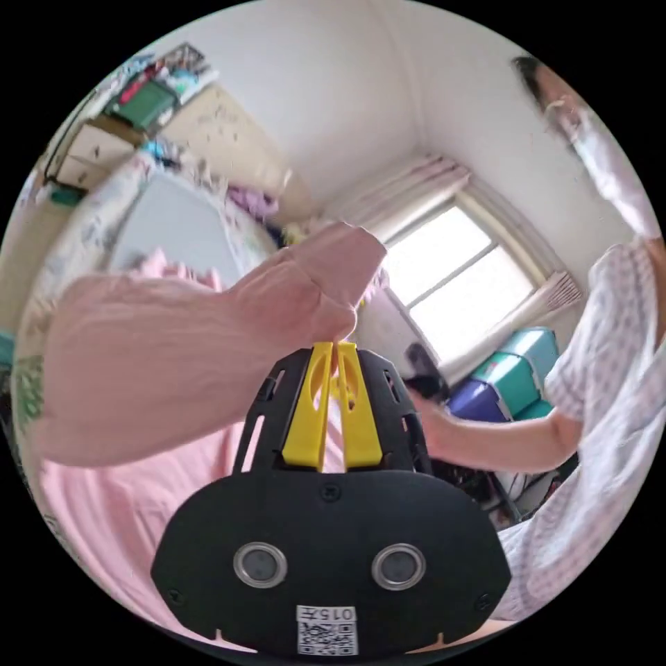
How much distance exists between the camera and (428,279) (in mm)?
2075

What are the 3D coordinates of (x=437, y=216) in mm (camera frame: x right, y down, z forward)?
(1315, -1617, 2046)

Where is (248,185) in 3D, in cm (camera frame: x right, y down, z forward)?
(-84.5, -146.2, 138.5)

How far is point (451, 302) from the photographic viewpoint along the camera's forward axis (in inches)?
78.02

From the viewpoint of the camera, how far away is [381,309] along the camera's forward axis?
1979 mm

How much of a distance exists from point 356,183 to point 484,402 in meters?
2.784

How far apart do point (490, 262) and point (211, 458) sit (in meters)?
2.831

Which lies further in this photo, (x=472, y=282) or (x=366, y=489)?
(x=472, y=282)

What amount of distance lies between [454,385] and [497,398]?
492 mm

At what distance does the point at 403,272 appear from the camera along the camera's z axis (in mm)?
2179

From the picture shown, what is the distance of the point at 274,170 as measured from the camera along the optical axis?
1.425 meters

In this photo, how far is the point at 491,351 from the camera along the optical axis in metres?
1.454

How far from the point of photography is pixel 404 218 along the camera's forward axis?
1.873m

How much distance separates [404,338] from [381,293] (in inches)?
20.45

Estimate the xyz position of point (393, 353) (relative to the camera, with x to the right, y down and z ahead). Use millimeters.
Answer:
(562, 137, 1906)

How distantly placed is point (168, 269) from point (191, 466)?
1.457 ft

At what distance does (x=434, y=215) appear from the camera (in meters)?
2.028

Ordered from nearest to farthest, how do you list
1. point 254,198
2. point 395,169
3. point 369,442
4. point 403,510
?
point 403,510 < point 369,442 < point 254,198 < point 395,169

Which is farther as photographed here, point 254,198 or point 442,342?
point 442,342

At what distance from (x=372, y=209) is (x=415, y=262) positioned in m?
0.812

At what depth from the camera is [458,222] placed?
196.0 centimetres

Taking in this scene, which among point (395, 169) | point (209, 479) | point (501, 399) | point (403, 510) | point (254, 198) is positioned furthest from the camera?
point (395, 169)

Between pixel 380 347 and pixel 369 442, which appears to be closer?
pixel 369 442
